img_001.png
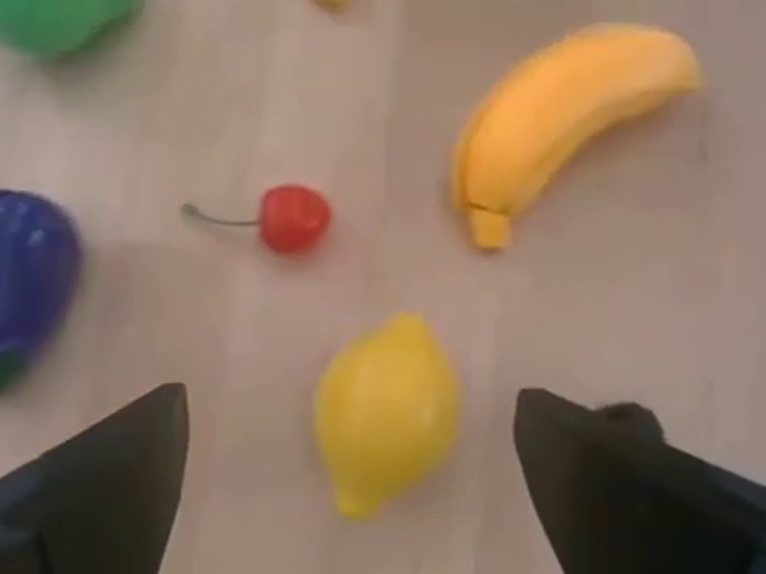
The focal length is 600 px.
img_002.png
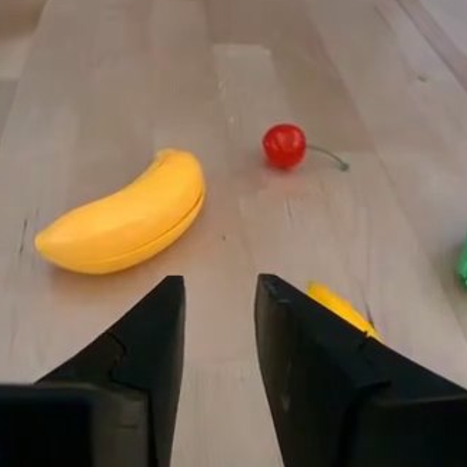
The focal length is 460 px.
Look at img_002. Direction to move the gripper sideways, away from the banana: right.
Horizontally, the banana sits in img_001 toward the right.
